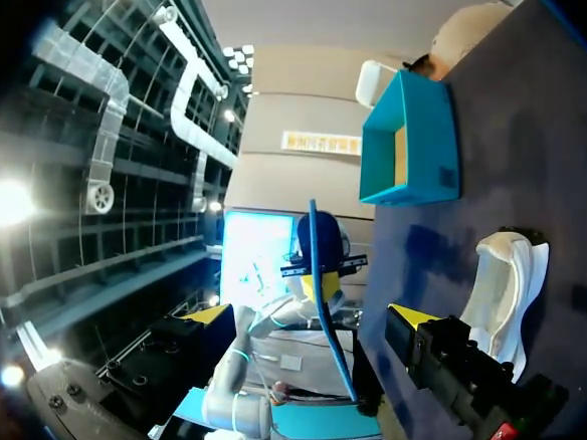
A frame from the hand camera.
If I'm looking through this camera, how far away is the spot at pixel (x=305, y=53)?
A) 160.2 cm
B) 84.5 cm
A
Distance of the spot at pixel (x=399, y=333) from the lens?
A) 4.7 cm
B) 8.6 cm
B
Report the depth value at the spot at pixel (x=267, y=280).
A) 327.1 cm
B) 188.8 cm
B
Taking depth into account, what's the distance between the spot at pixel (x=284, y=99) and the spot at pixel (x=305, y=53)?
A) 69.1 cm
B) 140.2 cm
A
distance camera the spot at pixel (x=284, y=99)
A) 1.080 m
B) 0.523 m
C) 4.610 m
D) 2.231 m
D
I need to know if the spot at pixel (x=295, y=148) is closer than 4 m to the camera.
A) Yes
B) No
A
